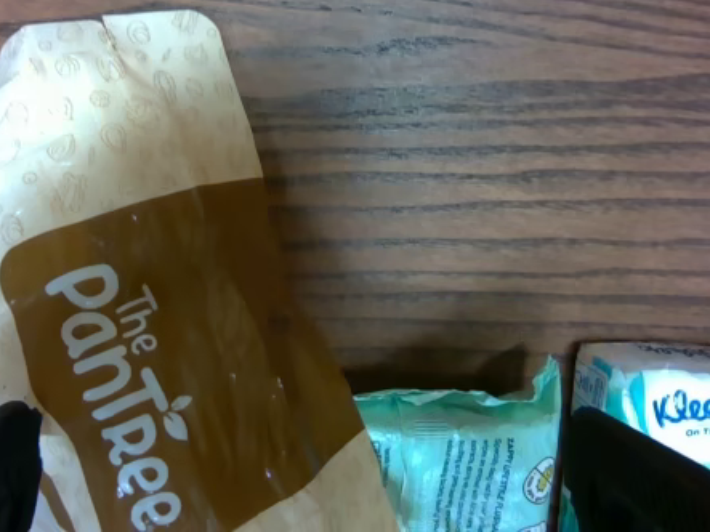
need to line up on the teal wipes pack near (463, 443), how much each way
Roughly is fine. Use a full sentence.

You point straight at the teal wipes pack near (463, 443) after moving 37 millimetres right and 28 millimetres down.

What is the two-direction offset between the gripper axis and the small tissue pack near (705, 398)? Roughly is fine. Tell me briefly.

You'd move 104 millimetres right and 23 millimetres down.

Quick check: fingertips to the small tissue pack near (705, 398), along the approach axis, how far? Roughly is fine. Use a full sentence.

Only counting the approach direction, the small tissue pack near (705, 398) is forward of the fingertip plane by 36 millimetres.

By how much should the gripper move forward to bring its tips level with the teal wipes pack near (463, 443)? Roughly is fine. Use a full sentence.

Only counting the approach direction, the teal wipes pack near (463, 443) is forward of the fingertip plane by 25 millimetres.

